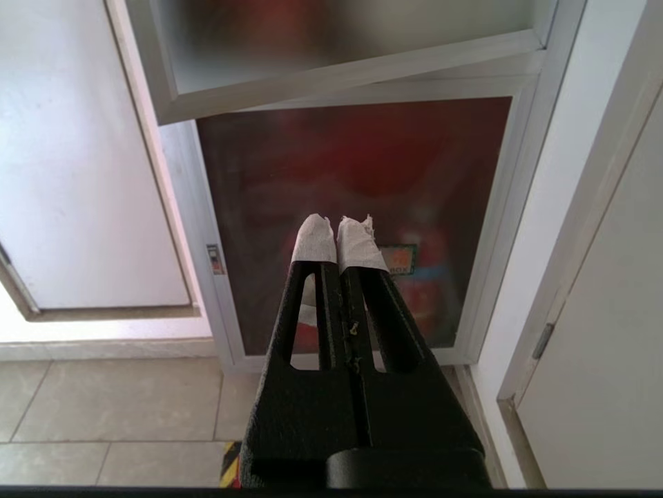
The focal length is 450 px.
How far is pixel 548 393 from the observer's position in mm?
922

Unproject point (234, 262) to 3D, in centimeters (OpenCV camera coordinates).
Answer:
(-22.0, 3.0, 99.8)

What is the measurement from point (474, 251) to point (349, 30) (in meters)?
0.585

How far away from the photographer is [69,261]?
1252 millimetres

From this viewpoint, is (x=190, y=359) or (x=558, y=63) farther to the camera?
(x=190, y=359)

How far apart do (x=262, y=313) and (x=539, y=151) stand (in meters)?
0.698

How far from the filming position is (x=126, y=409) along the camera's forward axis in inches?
52.17

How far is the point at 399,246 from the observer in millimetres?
1001

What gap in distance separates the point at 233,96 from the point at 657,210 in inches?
22.65

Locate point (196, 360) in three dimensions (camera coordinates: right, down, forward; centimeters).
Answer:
(-45.6, 37.2, 147.8)

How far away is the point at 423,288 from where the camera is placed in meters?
1.081

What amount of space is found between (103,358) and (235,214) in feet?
2.970

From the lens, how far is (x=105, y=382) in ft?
4.590

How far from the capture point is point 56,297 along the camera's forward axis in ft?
4.392

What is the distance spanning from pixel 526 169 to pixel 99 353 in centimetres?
137.0

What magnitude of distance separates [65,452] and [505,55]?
4.703 ft

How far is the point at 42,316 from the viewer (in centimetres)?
136.3

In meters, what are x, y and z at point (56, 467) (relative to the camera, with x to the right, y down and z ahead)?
(-0.763, 0.604, 1.177)

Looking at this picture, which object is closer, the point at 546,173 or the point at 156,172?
the point at 546,173

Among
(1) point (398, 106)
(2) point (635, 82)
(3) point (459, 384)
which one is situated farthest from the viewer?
(3) point (459, 384)

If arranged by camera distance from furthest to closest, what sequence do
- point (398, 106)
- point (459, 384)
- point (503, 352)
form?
point (459, 384)
point (503, 352)
point (398, 106)

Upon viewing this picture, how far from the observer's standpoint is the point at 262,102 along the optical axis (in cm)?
61.2

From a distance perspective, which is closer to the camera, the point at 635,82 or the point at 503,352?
the point at 635,82
